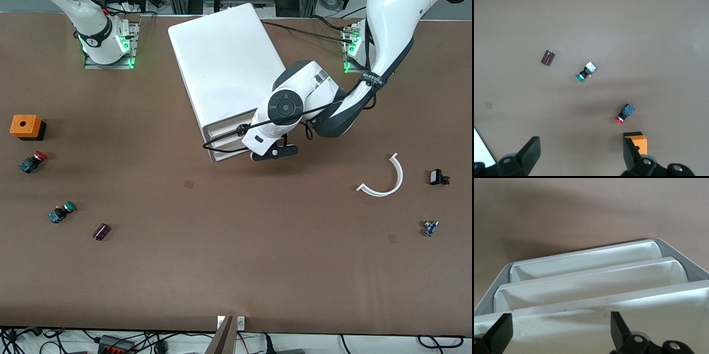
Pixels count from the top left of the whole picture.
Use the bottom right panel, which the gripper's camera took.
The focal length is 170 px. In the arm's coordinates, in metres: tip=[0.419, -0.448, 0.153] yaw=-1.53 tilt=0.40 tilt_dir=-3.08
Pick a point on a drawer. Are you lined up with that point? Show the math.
Drawer: at (584, 319)
Going straight down, the gripper lands at: (562, 314)
Gap right in the image: about 0.022 m
Gap up in the image: about -0.007 m
Image right, in the arm's axes = (cos(yaw), sin(yaw)) = (cos(-1.53), sin(-1.53)) = (0.041, -0.999)
Image up, in the arm's axes = (-sin(yaw), cos(yaw)) = (0.999, 0.041)
Move = gap right * image right + gap up * image up = 0.022 * (0.041, -0.999) + (-0.007) * (0.999, 0.041) = (-0.006, -0.022) m
New position = tip + move = (0.419, -0.448) + (-0.006, -0.022) = (0.413, -0.470) m
Distance to move = sqrt((-0.006)^2 + (-0.022)^2) = 0.023 m
Lined up (within 0.02 m)? 0.023 >= 0.02, so no
